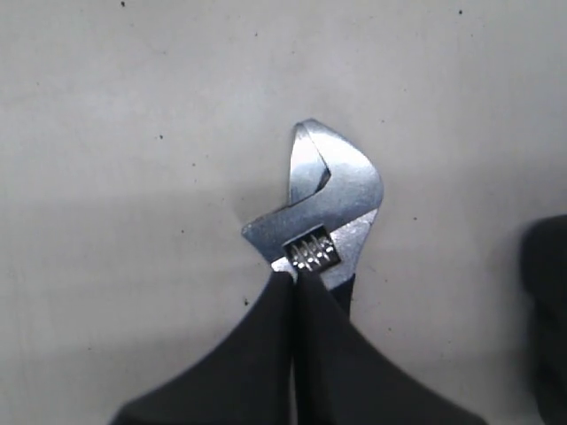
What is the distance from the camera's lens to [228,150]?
15.3 centimetres

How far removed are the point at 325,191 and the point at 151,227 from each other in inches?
2.45

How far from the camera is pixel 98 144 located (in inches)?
5.88

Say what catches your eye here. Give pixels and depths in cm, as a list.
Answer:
- silver adjustable wrench (332, 199): 15.5 cm
- pale counter (133, 178): 15.1 cm

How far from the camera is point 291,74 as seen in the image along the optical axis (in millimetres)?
152

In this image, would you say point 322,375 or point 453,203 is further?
point 453,203

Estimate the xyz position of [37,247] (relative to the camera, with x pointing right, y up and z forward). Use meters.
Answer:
(-0.083, -0.018, 0.150)

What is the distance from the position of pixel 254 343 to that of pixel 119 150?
97 millimetres

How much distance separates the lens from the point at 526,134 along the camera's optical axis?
0.160 meters

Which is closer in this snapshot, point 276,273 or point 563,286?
point 276,273

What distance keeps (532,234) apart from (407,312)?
0.052 m

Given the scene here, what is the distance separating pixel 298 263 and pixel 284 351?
78 mm

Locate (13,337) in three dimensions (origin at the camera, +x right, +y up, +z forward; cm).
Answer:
(-9.2, -4.9, 15.1)

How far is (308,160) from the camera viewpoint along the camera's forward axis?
6.05 inches

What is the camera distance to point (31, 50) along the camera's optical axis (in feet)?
0.479

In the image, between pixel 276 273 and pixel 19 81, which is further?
pixel 19 81

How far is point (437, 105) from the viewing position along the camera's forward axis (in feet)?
0.515

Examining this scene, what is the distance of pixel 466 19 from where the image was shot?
0.156 meters
